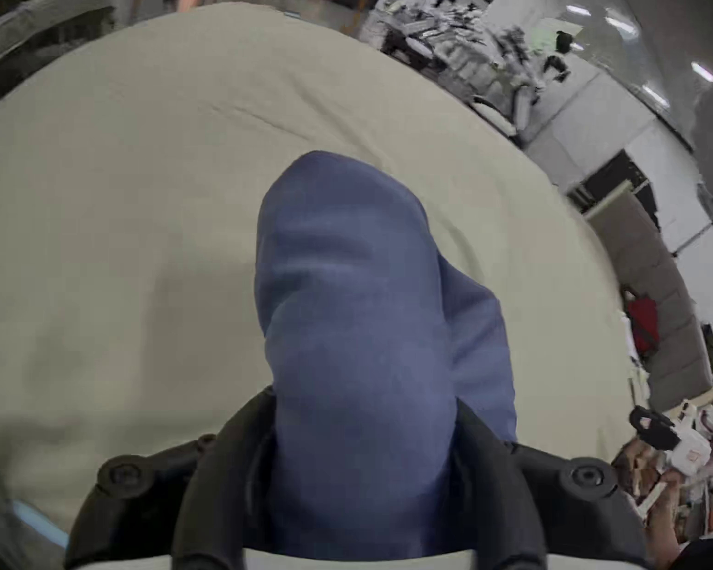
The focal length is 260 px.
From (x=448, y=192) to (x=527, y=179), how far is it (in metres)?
0.567

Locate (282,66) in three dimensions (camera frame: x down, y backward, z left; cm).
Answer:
(-35.0, -31.3, 12.3)

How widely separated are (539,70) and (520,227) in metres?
2.475

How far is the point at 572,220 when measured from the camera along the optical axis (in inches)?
31.47

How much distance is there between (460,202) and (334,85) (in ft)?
0.919

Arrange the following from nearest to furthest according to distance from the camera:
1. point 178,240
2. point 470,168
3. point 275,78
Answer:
point 178,240, point 275,78, point 470,168

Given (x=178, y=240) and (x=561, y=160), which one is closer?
(x=178, y=240)

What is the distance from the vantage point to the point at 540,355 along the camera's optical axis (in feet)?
0.886

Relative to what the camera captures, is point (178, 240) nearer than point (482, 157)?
Yes

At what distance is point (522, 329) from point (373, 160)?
0.267 metres

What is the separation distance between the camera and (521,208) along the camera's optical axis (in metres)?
0.467

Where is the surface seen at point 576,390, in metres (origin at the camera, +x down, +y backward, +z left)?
(0.168, -0.283, -0.327)

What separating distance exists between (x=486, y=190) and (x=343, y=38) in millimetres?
699

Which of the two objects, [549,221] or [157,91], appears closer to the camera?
[157,91]

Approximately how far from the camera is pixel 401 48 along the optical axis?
7.736 feet

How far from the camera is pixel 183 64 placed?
220mm

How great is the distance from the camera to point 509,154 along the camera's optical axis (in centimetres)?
69.6

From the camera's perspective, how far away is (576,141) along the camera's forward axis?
1984 millimetres

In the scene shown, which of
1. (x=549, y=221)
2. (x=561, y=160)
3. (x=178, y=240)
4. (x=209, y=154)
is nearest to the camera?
(x=178, y=240)

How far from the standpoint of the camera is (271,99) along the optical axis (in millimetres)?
252

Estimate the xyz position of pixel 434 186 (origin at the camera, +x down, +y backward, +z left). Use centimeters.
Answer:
(-12.7, -31.3, -10.1)

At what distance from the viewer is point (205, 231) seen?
161 mm

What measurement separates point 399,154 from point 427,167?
0.158 ft
